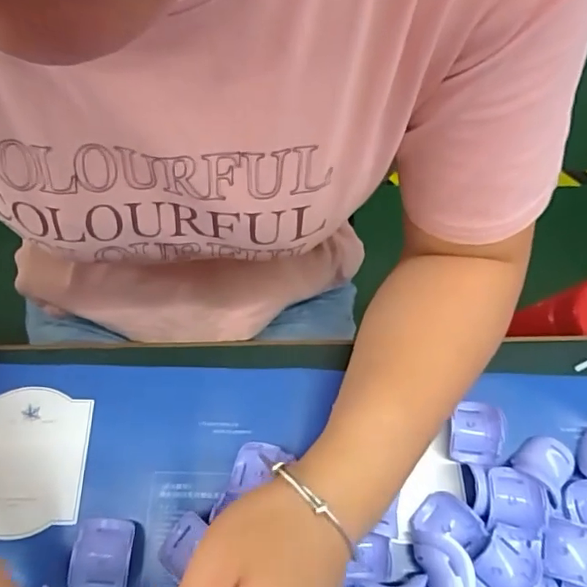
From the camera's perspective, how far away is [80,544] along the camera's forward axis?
0.889 feet

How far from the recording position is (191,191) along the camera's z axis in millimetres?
250

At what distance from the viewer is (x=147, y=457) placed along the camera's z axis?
1.021ft

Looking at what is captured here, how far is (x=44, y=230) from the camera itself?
261 millimetres

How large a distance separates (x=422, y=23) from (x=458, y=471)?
252mm

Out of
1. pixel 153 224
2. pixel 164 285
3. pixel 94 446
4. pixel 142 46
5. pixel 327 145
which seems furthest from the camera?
pixel 164 285

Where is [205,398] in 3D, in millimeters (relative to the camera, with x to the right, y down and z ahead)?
(-59, 68, 333)

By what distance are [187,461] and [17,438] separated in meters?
0.105

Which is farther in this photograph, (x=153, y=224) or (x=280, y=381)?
(x=280, y=381)

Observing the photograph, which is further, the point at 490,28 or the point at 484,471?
the point at 484,471

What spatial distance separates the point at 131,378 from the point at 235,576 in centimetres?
16.4

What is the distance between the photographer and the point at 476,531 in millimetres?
299

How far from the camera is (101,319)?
0.426 meters

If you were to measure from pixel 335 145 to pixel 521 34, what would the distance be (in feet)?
0.285

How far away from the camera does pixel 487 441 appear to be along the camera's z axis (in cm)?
32.4

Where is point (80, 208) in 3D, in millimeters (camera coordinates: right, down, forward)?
(-110, -44, 253)

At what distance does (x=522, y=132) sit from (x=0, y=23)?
0.804 ft

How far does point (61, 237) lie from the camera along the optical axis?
26.5cm

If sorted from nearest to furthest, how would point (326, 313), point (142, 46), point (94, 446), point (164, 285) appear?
point (142, 46) < point (94, 446) < point (164, 285) < point (326, 313)

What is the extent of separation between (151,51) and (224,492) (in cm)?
23.7

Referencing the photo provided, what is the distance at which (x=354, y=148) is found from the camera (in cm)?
24.7

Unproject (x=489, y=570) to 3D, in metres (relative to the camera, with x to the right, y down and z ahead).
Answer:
(0.106, 0.151, 0.296)

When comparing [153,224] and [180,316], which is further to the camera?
[180,316]
